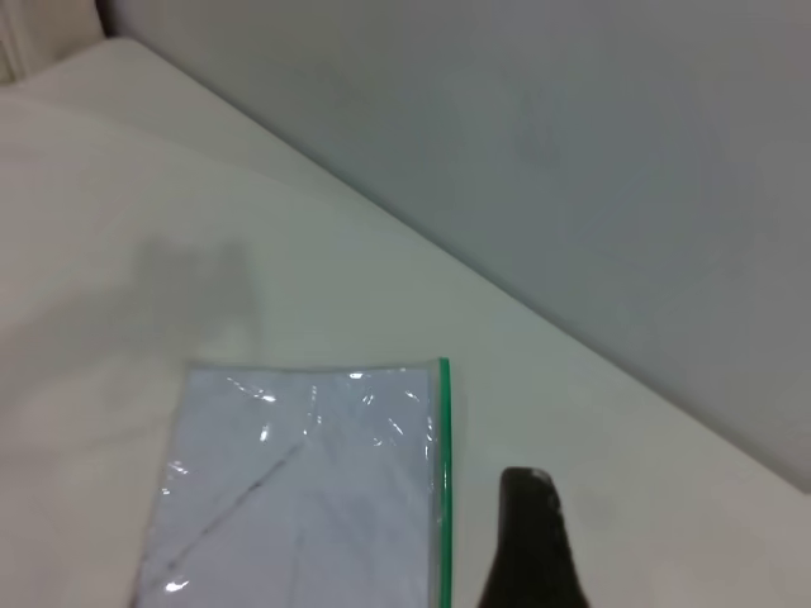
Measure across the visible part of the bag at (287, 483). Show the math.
Physical size ~ 23.2 cm
Endpoints: (161, 483), (449, 483)
Size in pixels = 449 - 161 = 288 px
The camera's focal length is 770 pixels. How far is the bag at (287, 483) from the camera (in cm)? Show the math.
Distance = focal length * physical size / size in pixels = 770 * 23.2 / 288 = 62.0 cm
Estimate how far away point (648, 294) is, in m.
0.64
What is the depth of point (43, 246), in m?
0.76
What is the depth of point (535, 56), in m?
0.56
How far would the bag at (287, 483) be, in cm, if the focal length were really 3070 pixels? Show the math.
Distance = focal length * physical size / size in pixels = 3070 * 23.2 / 288 = 247.3 cm
